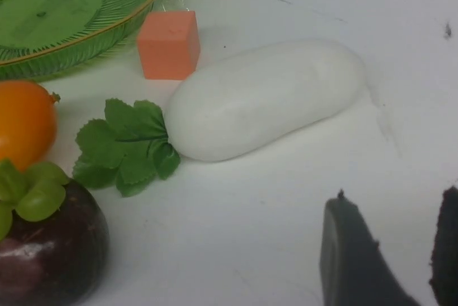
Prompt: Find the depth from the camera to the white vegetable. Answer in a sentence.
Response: Seen from the camera, the white vegetable lies at a depth of 0.293 metres.

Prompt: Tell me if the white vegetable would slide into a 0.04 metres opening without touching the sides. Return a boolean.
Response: False

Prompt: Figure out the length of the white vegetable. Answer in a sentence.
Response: The true length of the white vegetable, not its pixel size, is 0.125 metres.

